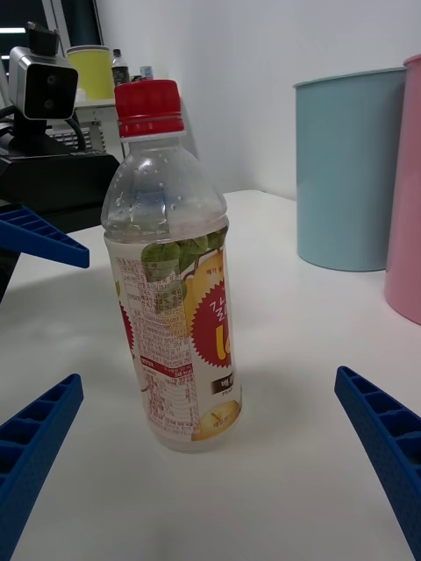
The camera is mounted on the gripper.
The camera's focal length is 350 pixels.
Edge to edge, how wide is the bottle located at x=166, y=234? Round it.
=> 0.06 m.
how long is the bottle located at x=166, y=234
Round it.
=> 0.20 m.
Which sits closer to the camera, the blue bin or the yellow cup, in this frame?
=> The blue bin.
